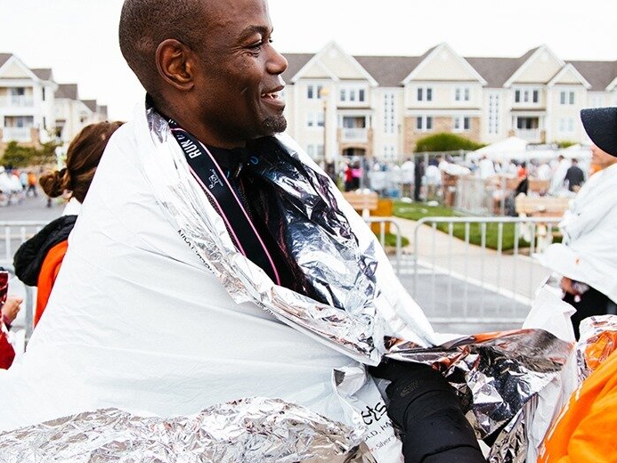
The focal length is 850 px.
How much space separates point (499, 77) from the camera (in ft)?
245

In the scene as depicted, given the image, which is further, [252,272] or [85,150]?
[85,150]

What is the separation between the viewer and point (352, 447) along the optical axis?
152cm

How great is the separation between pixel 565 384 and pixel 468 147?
4944 centimetres

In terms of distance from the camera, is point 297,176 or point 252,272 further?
point 297,176

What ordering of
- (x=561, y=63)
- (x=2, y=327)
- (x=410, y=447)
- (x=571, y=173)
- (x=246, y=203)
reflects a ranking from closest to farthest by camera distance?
(x=410, y=447), (x=246, y=203), (x=2, y=327), (x=571, y=173), (x=561, y=63)

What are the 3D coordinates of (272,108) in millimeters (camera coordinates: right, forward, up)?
(-67, 1592, 228)

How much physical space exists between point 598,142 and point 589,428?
0.39m

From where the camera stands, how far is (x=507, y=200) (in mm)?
24163

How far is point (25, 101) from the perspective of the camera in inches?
2819

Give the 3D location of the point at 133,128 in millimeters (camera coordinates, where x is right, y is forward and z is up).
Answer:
(-329, 1591, 191)

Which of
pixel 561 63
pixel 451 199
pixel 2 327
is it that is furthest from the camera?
pixel 561 63

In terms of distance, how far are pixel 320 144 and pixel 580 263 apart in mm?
65425

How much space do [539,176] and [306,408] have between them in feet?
90.5

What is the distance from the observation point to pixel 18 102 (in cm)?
7157

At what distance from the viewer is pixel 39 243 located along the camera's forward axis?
3000 millimetres

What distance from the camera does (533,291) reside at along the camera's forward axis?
33.6ft

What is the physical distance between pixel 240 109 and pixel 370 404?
589mm

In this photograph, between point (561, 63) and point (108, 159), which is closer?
point (108, 159)

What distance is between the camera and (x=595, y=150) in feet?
20.9

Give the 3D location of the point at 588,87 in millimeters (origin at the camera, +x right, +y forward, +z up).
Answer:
(23511, 72860, 11982)

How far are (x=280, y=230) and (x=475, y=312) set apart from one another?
26.0ft

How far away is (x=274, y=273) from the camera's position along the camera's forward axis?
1.47 meters
